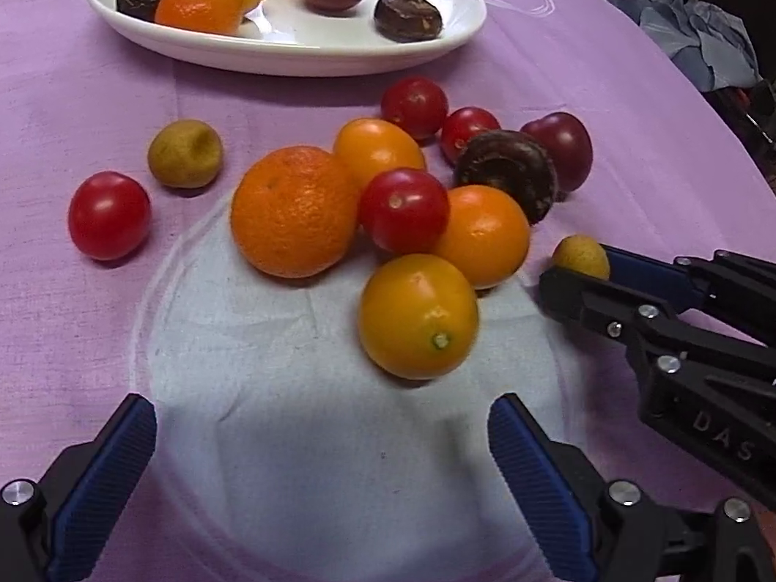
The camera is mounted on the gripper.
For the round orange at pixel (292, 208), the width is 40 mm.
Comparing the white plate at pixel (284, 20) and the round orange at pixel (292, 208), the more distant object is the white plate.
